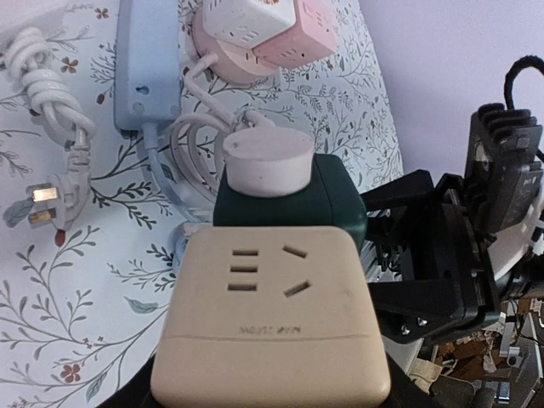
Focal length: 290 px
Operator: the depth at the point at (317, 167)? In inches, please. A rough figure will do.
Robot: 5 in
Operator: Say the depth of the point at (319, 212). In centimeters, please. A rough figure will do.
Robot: 10 cm
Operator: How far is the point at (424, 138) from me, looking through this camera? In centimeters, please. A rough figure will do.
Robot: 64 cm
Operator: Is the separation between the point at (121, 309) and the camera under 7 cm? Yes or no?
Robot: no
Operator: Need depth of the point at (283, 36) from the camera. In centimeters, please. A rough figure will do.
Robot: 22 cm
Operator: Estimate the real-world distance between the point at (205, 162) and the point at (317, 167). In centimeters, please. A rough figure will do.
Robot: 14 cm
